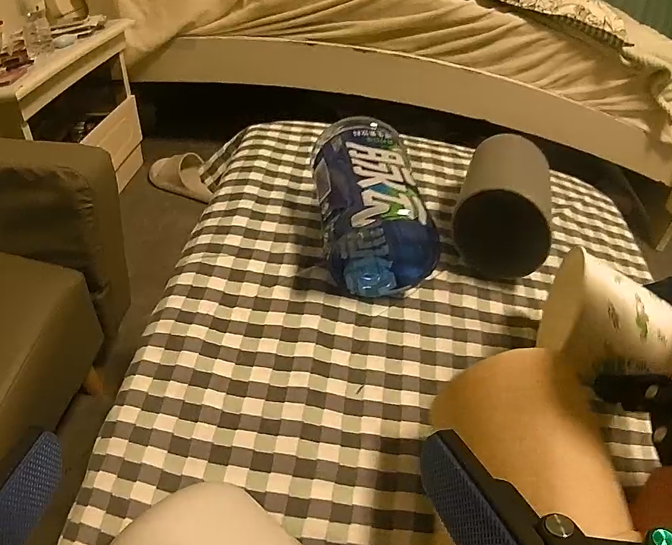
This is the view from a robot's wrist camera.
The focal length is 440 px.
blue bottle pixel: column 369, row 212
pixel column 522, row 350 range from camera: 17.0 cm.
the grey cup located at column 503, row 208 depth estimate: 27.2 cm.
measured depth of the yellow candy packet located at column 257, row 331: Not in frame.
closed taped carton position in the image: No closed taped carton in view.
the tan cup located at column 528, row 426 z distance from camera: 14.3 cm.
